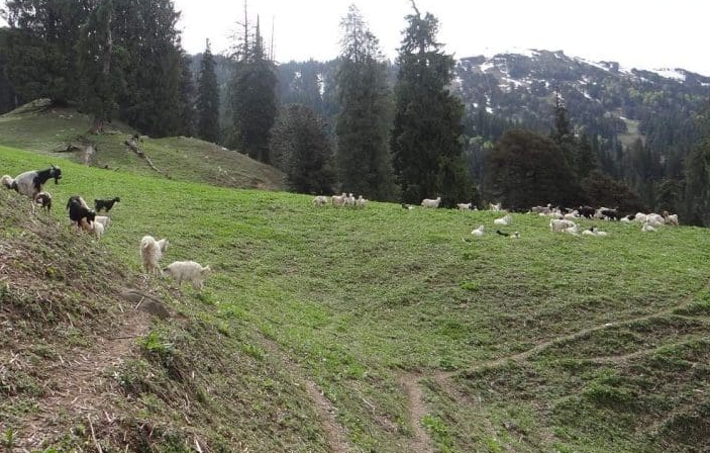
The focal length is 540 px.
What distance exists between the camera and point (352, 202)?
2920 cm

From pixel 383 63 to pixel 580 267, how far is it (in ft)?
110

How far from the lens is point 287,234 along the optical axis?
937 inches

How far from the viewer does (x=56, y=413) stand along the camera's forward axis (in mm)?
4836

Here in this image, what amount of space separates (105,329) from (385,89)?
44.4 m

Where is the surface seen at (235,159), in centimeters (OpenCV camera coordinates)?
(-1174, -662, 5274)

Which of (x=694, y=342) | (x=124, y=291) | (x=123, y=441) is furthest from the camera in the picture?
(x=694, y=342)

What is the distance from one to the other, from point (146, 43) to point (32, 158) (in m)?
33.5

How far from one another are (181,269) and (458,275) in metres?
11.0

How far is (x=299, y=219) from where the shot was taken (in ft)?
86.0

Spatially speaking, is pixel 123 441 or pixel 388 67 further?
pixel 388 67

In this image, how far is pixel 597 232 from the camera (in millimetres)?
25925

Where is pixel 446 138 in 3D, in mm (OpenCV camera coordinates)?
(7918, -7668, 47271)

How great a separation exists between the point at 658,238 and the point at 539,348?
44.6 ft

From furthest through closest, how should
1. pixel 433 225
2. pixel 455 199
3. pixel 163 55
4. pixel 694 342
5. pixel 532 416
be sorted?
pixel 163 55 → pixel 455 199 → pixel 433 225 → pixel 694 342 → pixel 532 416

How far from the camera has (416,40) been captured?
48.1m

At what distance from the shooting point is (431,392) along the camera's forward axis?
1301 cm

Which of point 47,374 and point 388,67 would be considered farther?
point 388,67

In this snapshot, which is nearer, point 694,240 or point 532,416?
point 532,416

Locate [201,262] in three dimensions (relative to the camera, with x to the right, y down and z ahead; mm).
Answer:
(-5092, 1185, 17823)

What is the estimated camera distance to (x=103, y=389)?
5477 millimetres

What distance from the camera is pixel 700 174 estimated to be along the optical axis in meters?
56.5

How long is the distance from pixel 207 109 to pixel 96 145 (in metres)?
30.4
